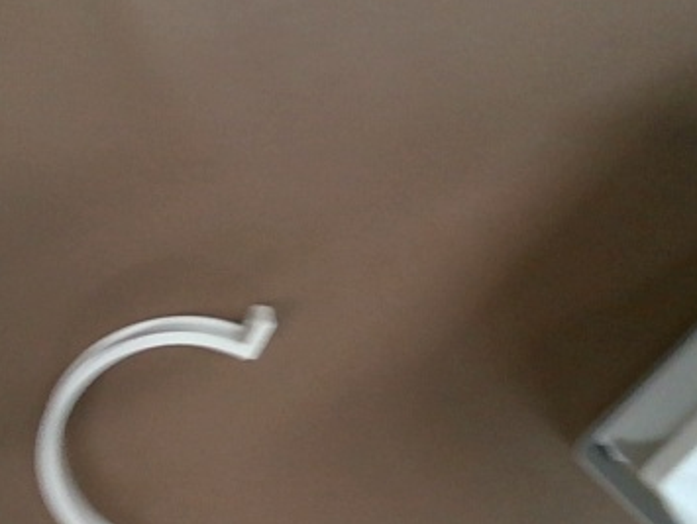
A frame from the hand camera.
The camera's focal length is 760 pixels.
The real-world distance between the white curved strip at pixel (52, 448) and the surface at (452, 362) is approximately 0.25 metres.
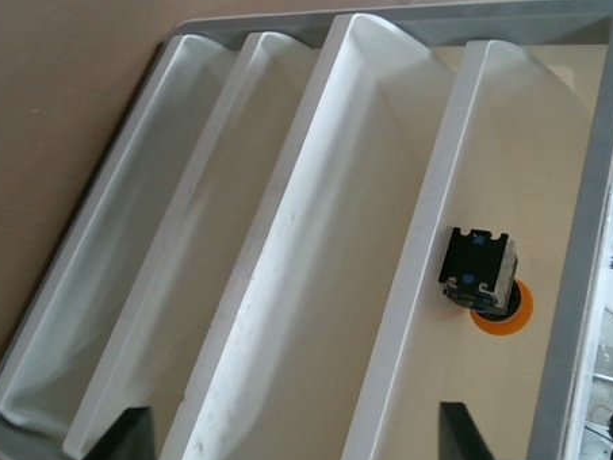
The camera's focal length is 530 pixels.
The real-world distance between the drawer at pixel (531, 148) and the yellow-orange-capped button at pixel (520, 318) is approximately 0.10 metres.
